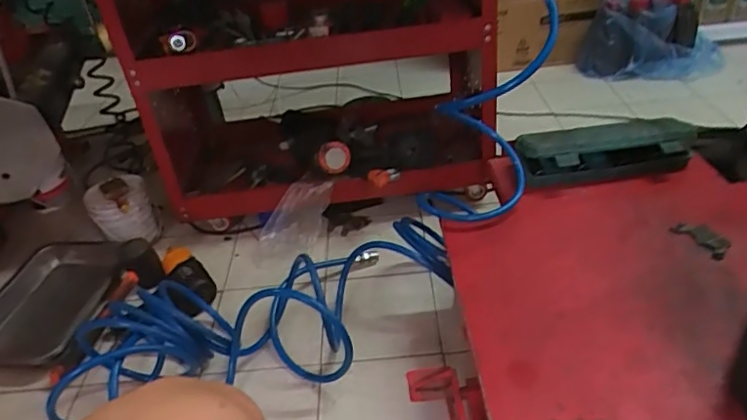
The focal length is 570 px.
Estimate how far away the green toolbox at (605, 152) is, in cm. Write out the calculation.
Edges: (520, 159), (697, 136)
Physical size ≈ 30.3 cm
Size in pixels = sqrt((697 - 520)^2 + (159 - 136)^2) = 178 px
Distance = focal length * physical size / size in pixels = 570 * 30.3 / 178 = 97.0 cm
